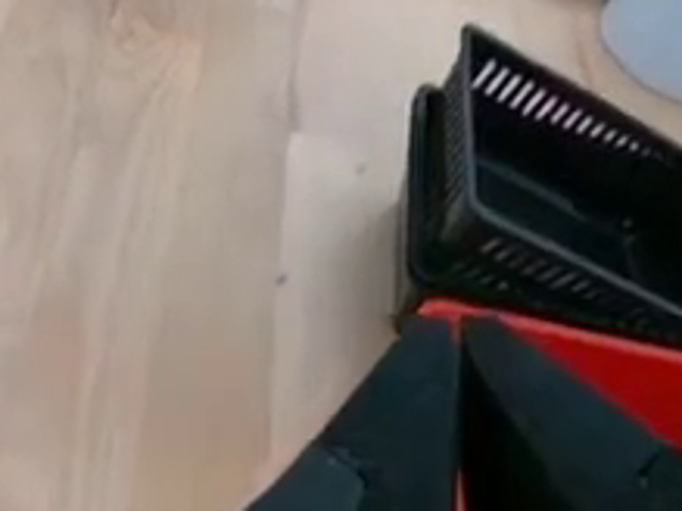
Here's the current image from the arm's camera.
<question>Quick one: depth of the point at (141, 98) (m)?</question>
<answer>around 0.465 m</answer>
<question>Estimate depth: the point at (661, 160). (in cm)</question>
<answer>around 46.7 cm</answer>
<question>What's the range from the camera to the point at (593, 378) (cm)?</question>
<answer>around 37.7 cm</answer>
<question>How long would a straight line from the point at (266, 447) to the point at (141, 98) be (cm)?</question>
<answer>around 18.0 cm</answer>
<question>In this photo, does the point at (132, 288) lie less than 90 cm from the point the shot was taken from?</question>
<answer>yes</answer>
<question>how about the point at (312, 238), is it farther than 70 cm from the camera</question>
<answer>no</answer>
